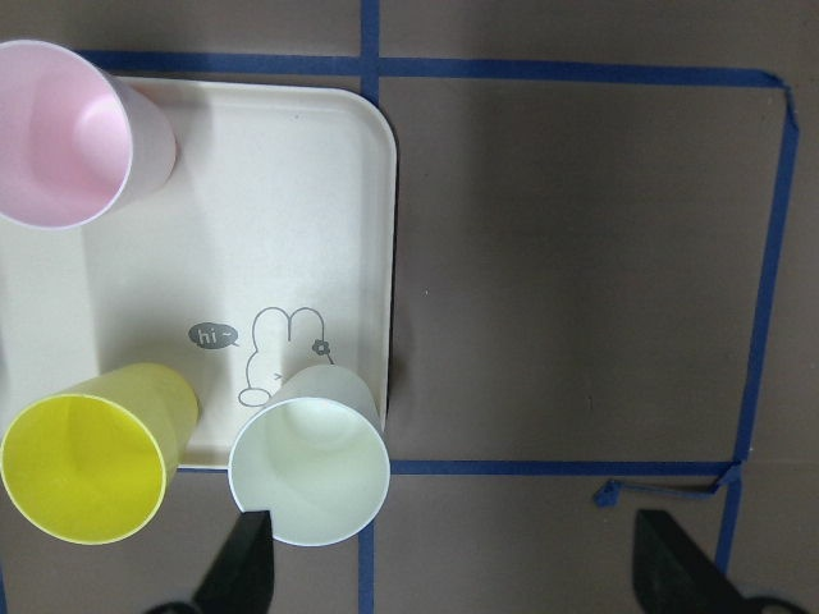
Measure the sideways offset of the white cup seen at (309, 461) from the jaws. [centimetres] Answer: left: 7.4 cm
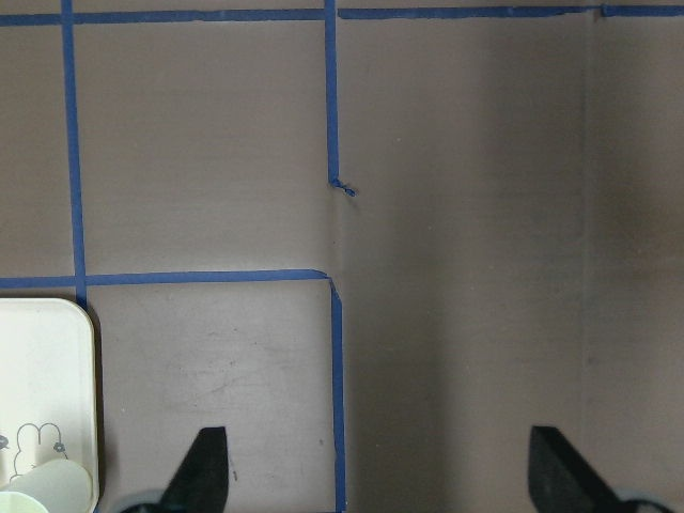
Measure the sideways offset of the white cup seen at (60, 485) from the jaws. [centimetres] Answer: left: 26.0 cm
